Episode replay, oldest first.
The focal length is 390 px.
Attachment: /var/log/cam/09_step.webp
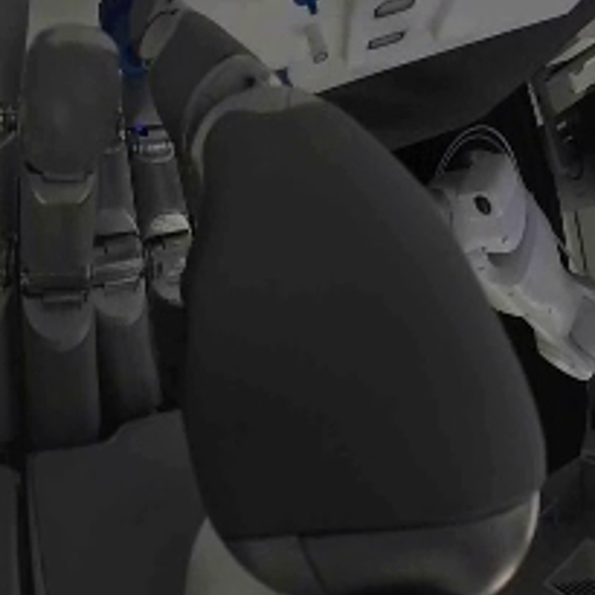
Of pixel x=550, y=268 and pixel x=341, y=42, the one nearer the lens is pixel x=341, y=42.
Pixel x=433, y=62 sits 12.2 inches from the camera.
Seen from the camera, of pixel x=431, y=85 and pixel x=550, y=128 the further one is pixel x=550, y=128.
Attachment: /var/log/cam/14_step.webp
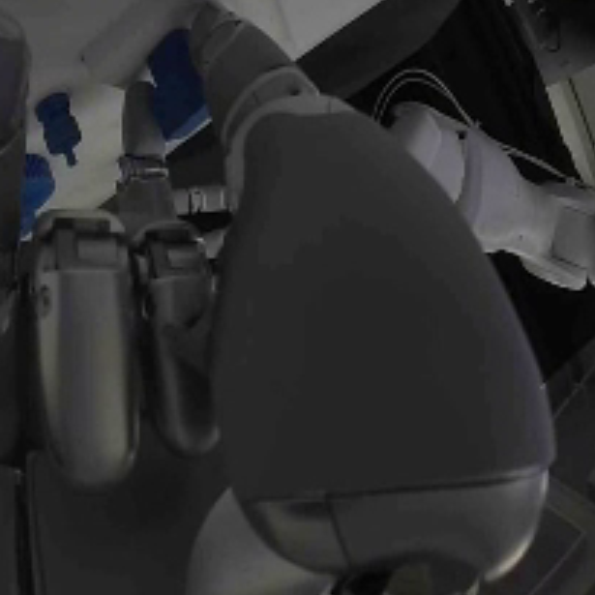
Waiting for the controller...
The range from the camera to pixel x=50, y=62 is 3.7 inches.
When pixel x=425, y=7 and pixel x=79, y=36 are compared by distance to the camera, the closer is pixel x=79, y=36.
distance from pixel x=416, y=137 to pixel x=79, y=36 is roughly 11.1 inches
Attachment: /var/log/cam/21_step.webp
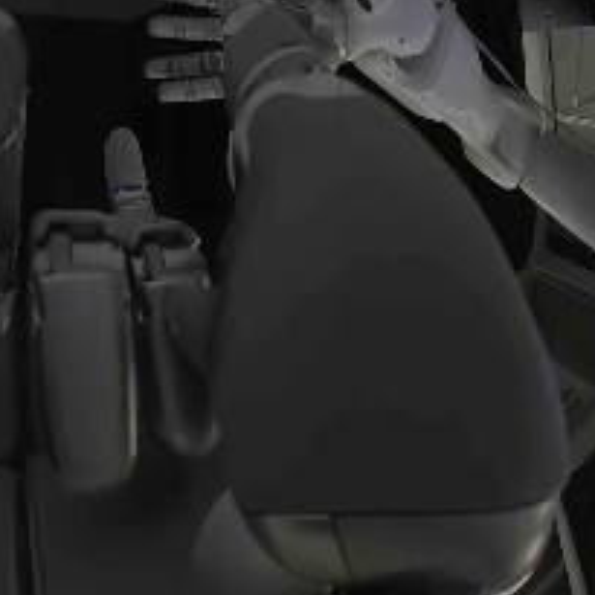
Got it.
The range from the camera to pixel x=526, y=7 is 48.0 inches.
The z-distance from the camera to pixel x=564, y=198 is 18.8 inches.
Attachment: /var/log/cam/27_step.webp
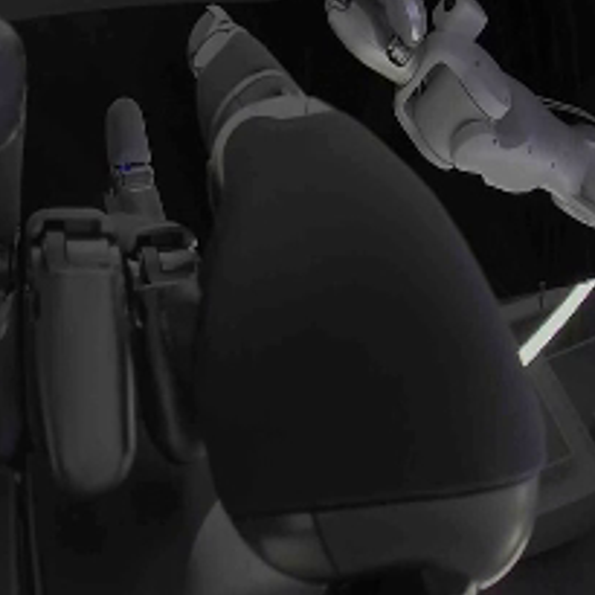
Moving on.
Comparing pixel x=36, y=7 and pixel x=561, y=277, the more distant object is pixel x=561, y=277.
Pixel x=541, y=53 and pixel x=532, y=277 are 25.9 inches apart.
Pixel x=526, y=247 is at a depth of 53.3 inches.
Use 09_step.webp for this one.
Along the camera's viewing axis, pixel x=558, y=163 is 53.0 inches out.
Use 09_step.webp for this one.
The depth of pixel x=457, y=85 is 16.0 inches.
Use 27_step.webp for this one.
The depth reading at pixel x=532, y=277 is 54.8 inches.
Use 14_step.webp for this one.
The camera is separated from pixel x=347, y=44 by 12.2 inches.
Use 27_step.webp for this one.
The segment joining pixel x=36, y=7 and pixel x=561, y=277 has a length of 67.2 inches.
